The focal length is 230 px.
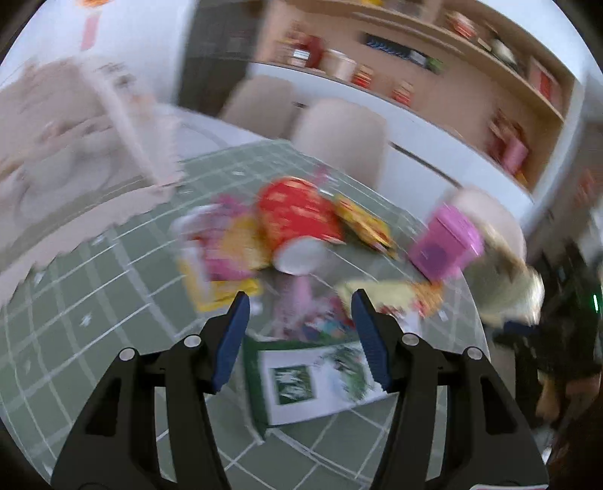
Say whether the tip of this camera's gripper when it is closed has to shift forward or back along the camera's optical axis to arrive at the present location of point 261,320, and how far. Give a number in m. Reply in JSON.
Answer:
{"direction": "forward", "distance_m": 0.067}

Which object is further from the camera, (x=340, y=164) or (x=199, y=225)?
(x=340, y=164)

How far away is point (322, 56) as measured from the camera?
3.502 feet

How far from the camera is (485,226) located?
1.438 feet

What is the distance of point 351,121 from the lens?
832 mm

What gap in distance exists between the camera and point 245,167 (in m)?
0.388

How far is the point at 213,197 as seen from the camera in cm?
30.4

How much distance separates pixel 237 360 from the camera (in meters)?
0.165

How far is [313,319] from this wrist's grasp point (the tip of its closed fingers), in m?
0.092

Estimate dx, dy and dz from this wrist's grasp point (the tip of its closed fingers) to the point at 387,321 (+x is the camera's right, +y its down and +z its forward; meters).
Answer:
(0.037, -0.001, -0.043)

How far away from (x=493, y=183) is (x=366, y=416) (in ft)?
3.639

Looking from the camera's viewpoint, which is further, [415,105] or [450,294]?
[415,105]

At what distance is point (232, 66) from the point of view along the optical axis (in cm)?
112.5

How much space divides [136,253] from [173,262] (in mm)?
46

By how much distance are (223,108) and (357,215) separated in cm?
146.0

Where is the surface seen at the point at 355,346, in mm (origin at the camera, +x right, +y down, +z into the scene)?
(41, 79, 157)

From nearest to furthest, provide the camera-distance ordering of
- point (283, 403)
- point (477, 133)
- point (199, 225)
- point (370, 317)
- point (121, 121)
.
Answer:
point (370, 317) → point (283, 403) → point (199, 225) → point (121, 121) → point (477, 133)

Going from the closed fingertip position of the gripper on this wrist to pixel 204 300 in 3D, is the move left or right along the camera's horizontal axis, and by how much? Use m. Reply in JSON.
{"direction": "left", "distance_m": 0.073}

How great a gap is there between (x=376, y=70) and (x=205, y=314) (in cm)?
141.1

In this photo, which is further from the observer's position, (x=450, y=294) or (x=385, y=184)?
(x=385, y=184)

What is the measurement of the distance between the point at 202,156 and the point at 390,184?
36.19 inches

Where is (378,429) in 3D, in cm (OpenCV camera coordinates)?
(6.8, 16.3, 14.2)

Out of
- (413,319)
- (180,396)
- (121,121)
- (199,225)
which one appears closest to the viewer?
(180,396)

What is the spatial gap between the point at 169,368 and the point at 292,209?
17.4 cm

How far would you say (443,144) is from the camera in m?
0.820

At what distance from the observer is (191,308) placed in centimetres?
18.4

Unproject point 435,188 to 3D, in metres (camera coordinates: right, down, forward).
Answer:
(0.641, -0.245, 0.938)
